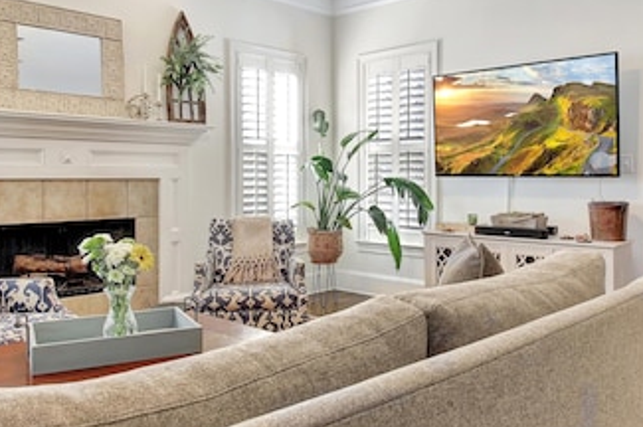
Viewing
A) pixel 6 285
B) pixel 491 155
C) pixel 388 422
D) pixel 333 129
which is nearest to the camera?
pixel 388 422

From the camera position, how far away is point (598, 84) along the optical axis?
449 centimetres

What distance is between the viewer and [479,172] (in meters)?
5.20

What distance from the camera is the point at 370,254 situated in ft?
20.3

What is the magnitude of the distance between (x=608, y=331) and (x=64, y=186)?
12.3 feet

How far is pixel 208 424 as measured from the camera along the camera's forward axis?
0.96m

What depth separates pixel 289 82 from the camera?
5.97 meters

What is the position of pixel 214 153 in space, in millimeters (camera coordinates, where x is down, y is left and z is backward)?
(-500, 882, -5368)

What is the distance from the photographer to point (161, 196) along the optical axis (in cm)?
494

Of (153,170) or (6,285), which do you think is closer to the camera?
(6,285)

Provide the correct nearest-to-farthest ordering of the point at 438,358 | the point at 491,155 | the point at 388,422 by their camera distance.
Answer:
the point at 388,422 < the point at 438,358 < the point at 491,155

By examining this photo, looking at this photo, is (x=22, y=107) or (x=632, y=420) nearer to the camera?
(x=632, y=420)

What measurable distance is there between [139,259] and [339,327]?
4.39 ft

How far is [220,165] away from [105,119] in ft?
3.90

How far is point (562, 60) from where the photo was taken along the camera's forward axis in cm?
466

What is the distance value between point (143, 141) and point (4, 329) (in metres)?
2.17

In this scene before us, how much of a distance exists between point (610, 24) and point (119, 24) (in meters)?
3.50

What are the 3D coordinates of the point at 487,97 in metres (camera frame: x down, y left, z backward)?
(-0.91, -1.31, -5.11)

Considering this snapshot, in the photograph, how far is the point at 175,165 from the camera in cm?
503

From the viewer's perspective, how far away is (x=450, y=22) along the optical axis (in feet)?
17.9

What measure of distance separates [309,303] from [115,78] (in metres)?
2.52

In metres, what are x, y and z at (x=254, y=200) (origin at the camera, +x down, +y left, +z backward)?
(-0.11, 0.58, -5.65)

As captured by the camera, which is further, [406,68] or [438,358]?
[406,68]
